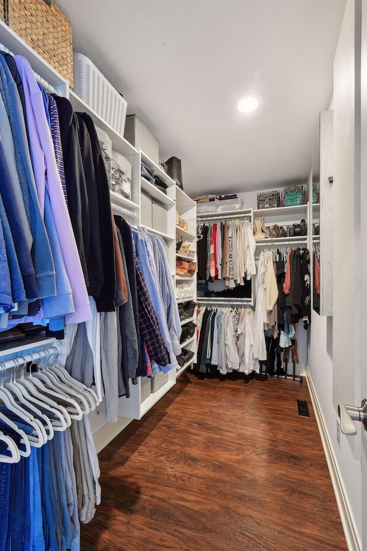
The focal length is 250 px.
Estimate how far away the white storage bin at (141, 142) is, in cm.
195.5
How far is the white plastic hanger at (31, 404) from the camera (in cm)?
93.8
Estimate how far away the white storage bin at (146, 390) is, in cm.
191.4
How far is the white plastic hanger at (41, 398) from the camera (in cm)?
96.6
